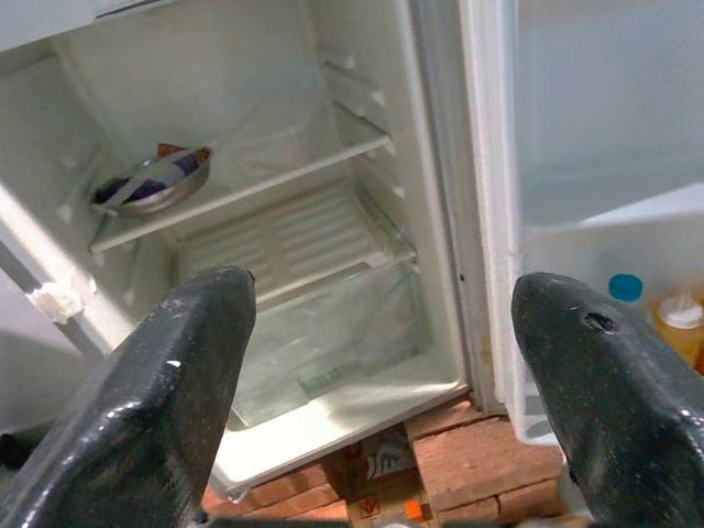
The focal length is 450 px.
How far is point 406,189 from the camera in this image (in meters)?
0.576

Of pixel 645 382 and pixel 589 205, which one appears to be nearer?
pixel 645 382

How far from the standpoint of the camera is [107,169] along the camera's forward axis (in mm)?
638

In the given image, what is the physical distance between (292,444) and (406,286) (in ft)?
1.050

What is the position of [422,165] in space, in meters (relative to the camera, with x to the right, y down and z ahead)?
(0.072, -0.111, 0.495)

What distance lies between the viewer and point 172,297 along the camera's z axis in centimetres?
7.6

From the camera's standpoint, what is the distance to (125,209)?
534 millimetres

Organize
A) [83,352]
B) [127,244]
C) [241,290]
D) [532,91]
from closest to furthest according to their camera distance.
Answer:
[241,290] → [532,91] → [83,352] → [127,244]

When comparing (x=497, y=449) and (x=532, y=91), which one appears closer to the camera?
(x=532, y=91)

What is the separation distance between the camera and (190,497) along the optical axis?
0.069 m

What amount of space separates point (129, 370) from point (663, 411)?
0.071m

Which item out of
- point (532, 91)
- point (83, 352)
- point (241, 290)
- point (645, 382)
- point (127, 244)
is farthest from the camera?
point (127, 244)

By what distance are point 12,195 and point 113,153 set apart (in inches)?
11.38

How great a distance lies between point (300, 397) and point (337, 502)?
0.737 feet

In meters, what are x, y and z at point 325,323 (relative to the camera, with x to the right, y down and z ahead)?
(-0.051, 0.090, 0.690)

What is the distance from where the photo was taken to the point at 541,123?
0.402m

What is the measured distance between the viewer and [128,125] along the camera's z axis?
68.2 cm

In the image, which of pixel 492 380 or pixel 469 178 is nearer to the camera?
pixel 469 178

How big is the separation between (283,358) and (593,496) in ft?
2.173

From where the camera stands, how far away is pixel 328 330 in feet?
2.305

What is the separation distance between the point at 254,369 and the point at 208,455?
652mm

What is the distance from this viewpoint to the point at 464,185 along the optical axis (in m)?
0.439

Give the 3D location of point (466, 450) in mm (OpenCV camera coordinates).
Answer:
(174, 295, 710)
